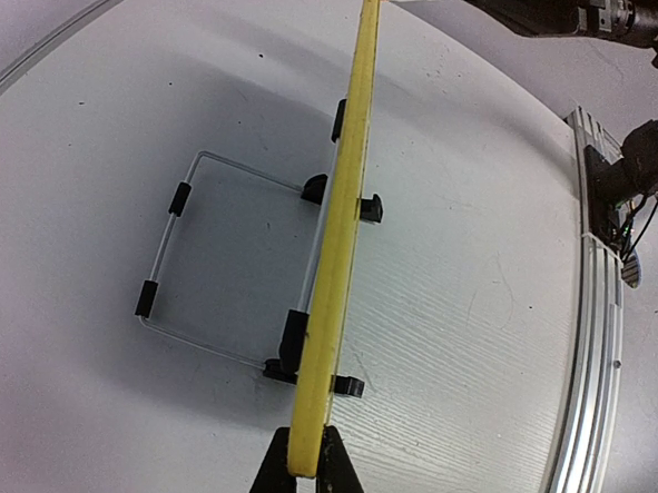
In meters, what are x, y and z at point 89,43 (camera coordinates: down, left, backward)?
(-0.236, 0.274, -0.332)

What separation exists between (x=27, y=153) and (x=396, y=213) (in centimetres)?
36.1

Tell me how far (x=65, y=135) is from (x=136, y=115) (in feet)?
0.241

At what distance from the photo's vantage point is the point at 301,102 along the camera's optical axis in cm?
38.0

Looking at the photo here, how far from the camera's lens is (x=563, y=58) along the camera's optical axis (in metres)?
0.528

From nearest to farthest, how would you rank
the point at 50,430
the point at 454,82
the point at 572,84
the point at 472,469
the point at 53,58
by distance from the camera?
the point at 50,430, the point at 472,469, the point at 53,58, the point at 454,82, the point at 572,84

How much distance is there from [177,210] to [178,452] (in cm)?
18.5

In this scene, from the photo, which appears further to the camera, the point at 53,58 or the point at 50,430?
the point at 53,58

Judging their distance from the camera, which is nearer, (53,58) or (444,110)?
(53,58)

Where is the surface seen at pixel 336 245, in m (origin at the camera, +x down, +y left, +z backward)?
(0.000, -0.002, -0.076)

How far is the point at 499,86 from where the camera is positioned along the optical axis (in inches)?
20.97

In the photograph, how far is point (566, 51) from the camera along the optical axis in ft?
1.684

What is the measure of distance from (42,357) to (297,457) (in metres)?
0.257

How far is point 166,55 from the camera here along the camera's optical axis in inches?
13.96

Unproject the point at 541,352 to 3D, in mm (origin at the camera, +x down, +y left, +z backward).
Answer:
(113, -230, -354)

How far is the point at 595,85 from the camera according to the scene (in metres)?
0.544

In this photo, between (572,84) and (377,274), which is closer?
(377,274)

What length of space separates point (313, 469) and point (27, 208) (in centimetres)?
32.2

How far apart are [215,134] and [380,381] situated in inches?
10.35

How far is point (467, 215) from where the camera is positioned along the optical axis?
1.276ft

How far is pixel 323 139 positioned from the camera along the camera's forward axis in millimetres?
368

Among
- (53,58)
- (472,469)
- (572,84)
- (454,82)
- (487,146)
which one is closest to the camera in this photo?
(472,469)

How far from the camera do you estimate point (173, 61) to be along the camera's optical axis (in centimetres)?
35.4
